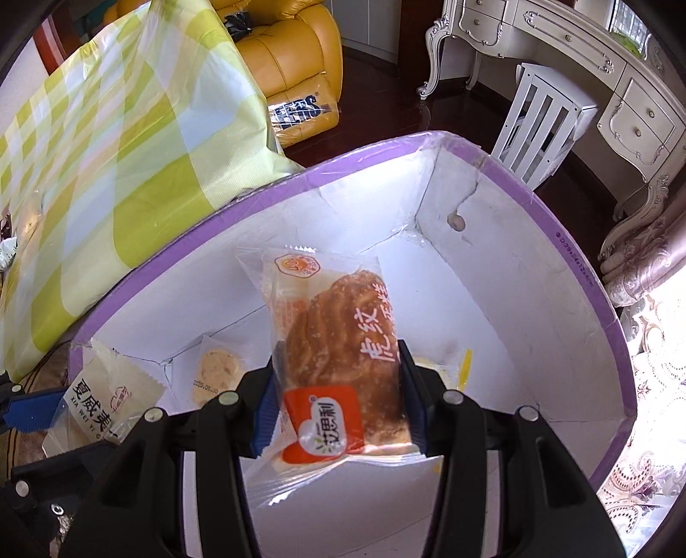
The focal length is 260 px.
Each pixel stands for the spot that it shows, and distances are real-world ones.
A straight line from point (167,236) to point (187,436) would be 9 centimetres long.
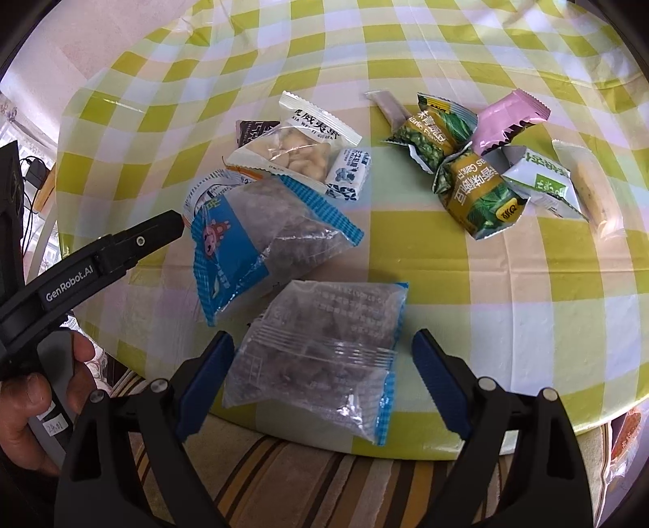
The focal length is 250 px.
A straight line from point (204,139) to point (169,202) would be 9 centimetres long.
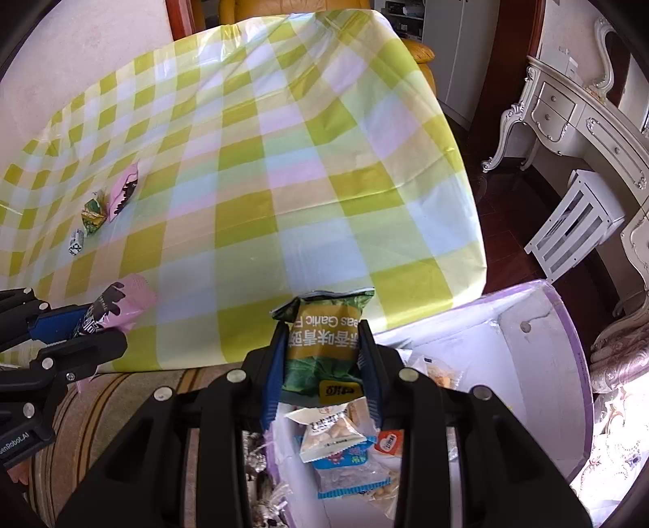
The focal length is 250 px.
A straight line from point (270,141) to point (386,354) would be 27 centimetres long.
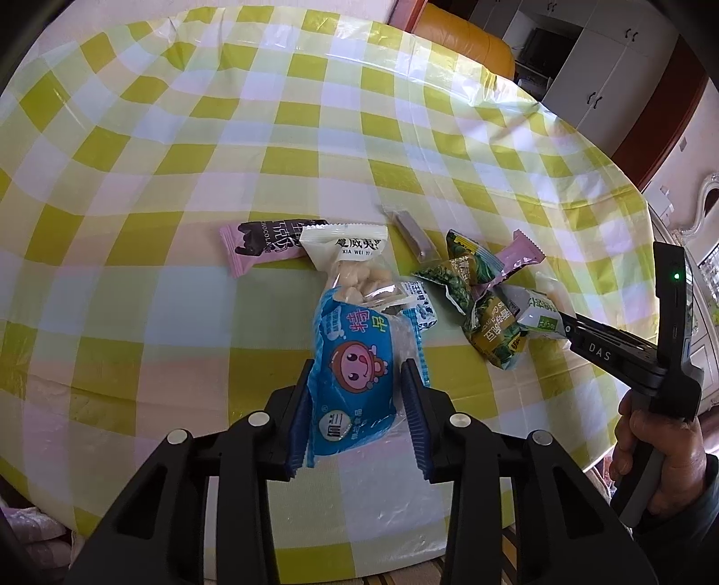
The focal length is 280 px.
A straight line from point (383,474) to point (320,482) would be 3 centimetres long.
